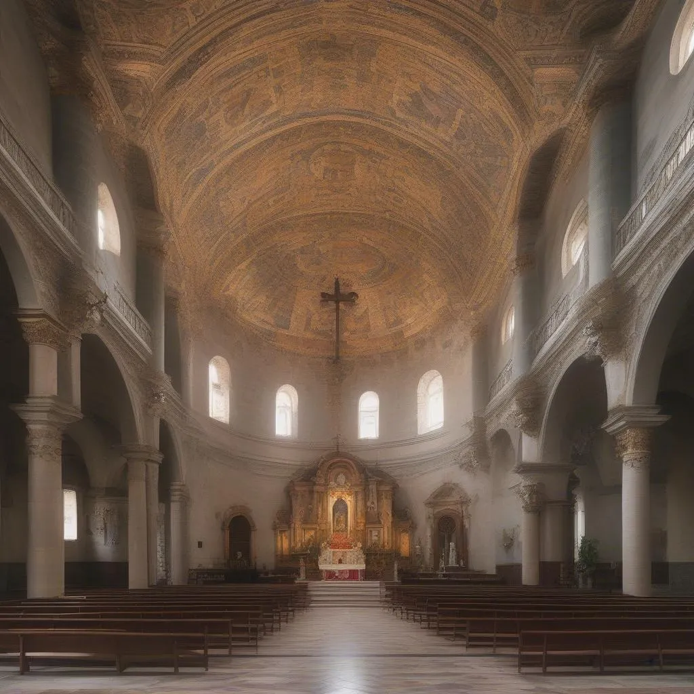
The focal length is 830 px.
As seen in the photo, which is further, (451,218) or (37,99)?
(451,218)

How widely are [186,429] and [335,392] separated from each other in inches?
504

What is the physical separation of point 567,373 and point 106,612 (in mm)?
14455

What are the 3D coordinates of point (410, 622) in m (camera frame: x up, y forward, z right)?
(-6.90, 20.86, 1.59)

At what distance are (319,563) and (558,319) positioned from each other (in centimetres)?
1962

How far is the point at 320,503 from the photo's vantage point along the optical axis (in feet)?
137

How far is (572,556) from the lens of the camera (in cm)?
2944

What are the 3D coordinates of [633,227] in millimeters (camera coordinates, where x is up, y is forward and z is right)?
(2690, 18719, 6439)

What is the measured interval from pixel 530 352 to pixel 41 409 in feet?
52.9

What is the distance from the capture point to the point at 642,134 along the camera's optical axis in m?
20.0

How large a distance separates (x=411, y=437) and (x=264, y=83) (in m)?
21.2

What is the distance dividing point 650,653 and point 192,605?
8.04 meters

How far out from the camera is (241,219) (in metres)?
36.0

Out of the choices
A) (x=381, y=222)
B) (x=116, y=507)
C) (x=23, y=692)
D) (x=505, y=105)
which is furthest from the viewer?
(x=381, y=222)

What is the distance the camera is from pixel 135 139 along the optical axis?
82.7 ft

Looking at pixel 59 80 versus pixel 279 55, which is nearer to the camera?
pixel 59 80

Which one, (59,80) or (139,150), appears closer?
(59,80)

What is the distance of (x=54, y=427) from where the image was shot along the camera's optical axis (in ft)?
58.3

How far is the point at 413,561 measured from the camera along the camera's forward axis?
40812mm

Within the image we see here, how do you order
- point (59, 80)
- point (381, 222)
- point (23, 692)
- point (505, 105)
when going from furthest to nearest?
point (381, 222), point (505, 105), point (59, 80), point (23, 692)

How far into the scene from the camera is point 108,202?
82.2 ft

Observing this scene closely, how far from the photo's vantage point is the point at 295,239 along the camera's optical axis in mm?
41375

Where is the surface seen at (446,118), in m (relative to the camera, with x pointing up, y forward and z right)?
(8.02, 29.20, 3.48)
